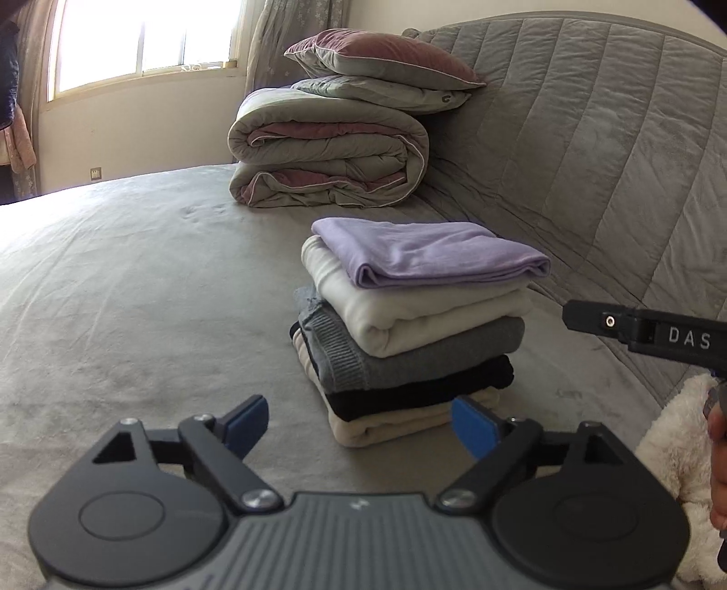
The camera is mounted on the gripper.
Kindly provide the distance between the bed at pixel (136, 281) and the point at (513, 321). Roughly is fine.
Close to 53 cm.

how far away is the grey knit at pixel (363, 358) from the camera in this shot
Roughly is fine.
Depth: 26 cm.

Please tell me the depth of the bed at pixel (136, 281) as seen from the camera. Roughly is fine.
It's roughly 46 cm from the lens.

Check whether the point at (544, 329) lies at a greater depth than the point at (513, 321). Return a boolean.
True

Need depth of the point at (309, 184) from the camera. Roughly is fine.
76 cm.

